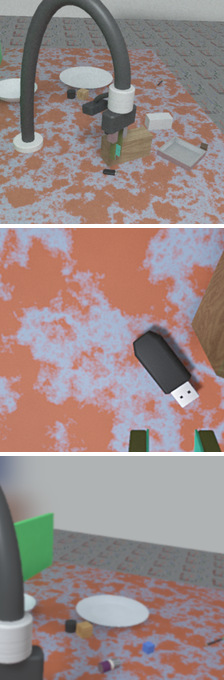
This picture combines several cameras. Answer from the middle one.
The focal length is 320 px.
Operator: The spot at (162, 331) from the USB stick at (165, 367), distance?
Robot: 2.0 centimeters
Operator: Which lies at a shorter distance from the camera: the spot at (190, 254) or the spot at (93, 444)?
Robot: The spot at (190, 254)
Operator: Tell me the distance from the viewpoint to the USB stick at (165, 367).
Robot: 17.8 centimeters
